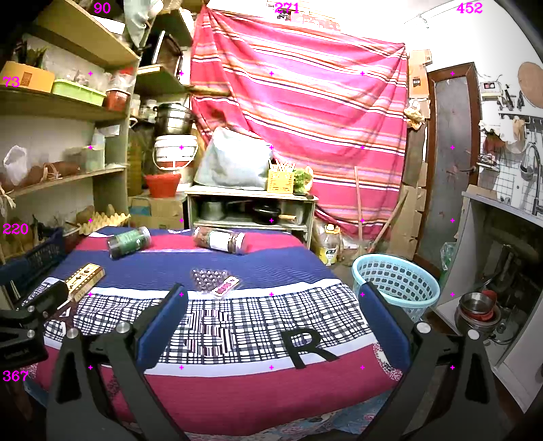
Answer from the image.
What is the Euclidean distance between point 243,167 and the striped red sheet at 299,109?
About 0.7 meters.

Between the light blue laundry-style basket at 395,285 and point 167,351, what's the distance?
About 0.6 meters apart.

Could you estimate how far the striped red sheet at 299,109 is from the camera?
Its depth is about 1.4 meters.

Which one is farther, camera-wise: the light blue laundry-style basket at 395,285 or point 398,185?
I'd go with point 398,185.

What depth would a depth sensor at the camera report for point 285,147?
The depth is 1.5 meters.

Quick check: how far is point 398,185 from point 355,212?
Approximately 0.5 meters.

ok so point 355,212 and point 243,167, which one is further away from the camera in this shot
Point 355,212 lies farther out.

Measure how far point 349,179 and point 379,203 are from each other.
~0.4 meters

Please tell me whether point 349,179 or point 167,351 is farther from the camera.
Point 349,179, it's more distant.

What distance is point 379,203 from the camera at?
The depth is 1.7 meters.

